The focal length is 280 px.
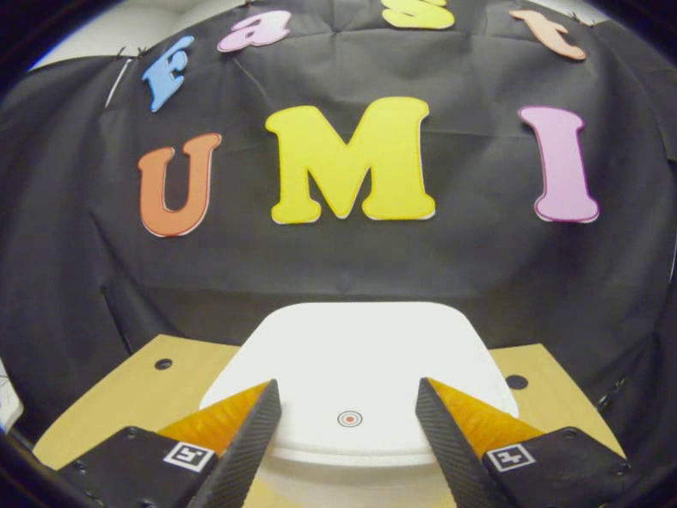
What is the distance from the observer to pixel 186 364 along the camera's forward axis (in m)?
0.593

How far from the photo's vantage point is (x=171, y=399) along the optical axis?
44.5 centimetres

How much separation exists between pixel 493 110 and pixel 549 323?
1.921 feet

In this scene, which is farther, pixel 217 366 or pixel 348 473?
pixel 217 366

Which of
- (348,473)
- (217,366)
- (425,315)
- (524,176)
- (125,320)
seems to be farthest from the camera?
(125,320)

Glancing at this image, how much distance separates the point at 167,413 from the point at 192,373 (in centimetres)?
16.5

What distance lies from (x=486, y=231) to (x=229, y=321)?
2.223 feet

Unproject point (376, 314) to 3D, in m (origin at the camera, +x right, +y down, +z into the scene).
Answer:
(0.038, 0.069, 0.269)

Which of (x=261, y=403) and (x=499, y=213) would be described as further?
(x=499, y=213)

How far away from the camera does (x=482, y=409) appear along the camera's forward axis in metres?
0.096

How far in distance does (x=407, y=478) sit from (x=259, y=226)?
1.957 ft

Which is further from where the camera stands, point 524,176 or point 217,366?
point 217,366

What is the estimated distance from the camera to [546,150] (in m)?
0.412

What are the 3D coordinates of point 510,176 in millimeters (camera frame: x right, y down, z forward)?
(347, -191, 461)

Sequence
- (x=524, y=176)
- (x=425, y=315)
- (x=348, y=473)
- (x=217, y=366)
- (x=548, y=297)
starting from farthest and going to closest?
(x=217, y=366) → (x=548, y=297) → (x=524, y=176) → (x=425, y=315) → (x=348, y=473)

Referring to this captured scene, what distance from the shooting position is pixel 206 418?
9.2cm

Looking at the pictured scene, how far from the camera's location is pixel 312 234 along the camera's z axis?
1.943 feet

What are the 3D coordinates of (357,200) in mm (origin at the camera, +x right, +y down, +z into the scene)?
(38, -127, 559)

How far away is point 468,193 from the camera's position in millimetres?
501

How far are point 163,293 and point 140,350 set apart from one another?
23.2 centimetres

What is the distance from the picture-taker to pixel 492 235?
1.641 feet

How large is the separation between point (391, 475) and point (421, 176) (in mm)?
543

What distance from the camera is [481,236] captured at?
509 mm
